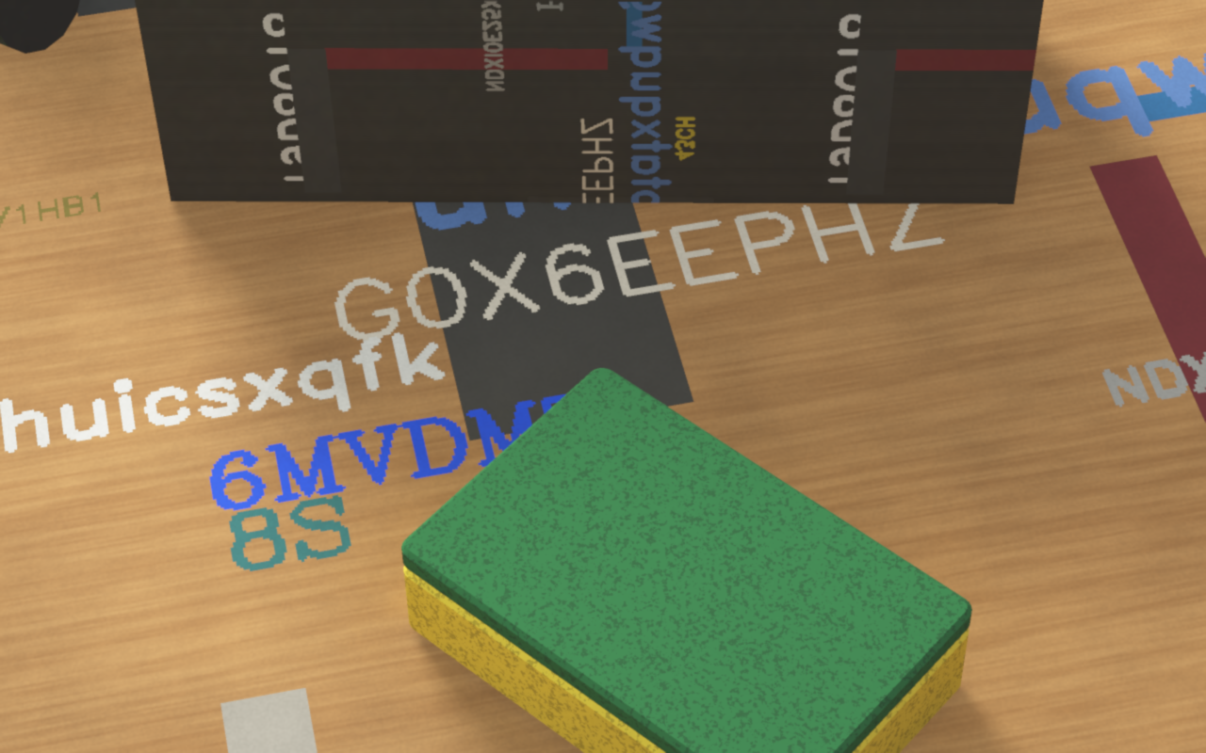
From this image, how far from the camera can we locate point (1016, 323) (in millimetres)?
633

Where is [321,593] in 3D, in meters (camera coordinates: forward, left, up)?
(0.587, 0.057, -0.044)

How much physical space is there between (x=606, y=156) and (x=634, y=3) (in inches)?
1.84

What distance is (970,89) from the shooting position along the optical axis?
62.7 cm

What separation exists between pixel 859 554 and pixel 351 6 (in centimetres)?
16.1

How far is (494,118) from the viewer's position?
2.084ft

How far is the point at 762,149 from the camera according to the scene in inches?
25.27

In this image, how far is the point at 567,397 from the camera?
1.917 ft

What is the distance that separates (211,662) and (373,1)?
143mm

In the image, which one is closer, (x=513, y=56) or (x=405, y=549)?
(x=405, y=549)

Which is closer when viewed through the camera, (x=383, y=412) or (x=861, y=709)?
(x=861, y=709)

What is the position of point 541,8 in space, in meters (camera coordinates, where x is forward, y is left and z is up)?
(0.610, 0.013, 0.078)

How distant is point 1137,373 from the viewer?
2.044ft

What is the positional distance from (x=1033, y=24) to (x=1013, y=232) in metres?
0.06

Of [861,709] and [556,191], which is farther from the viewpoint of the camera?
[556,191]

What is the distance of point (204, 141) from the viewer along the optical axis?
64.2 cm

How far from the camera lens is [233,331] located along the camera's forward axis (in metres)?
0.63

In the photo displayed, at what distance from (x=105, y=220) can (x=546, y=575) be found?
0.16 meters

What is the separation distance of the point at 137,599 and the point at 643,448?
10.8 cm

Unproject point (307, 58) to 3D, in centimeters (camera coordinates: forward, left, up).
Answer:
(62.2, 6.4, 6.9)

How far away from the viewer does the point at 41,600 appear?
587 mm
